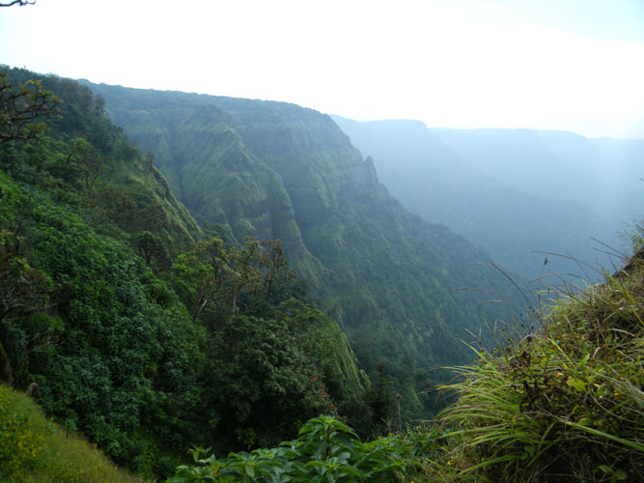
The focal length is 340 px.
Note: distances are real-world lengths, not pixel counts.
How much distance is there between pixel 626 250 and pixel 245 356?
9135 millimetres

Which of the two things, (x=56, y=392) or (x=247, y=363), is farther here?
(x=247, y=363)

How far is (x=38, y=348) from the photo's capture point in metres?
7.05

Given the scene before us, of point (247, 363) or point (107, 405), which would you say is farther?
point (247, 363)

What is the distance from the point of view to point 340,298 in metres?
76.4

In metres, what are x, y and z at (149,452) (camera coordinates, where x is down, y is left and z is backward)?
(4.80, 3.93, -7.66)

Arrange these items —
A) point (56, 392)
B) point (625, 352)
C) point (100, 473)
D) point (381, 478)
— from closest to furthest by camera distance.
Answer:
point (625, 352)
point (381, 478)
point (100, 473)
point (56, 392)

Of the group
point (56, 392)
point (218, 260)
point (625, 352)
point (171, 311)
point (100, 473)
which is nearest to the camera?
point (625, 352)

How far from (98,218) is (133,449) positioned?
12.4 meters

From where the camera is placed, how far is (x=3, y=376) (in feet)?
20.3

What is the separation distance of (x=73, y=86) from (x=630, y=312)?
55467mm

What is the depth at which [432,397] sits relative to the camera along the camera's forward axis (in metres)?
46.2

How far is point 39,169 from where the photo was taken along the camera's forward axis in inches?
754

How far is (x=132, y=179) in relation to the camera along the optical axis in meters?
32.7

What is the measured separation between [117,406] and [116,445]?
1117 mm

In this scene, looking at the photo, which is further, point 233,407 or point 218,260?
point 218,260

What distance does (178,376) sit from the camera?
10.3 metres

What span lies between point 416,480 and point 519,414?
0.76 m

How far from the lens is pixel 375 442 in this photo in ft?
7.84

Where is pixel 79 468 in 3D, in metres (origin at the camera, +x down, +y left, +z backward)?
(3.07, 3.28, -4.56)

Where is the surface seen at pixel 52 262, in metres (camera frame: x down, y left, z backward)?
(0.58, 7.51, -9.39)

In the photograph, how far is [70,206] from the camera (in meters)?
14.6

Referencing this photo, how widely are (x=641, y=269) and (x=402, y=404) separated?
37.9m
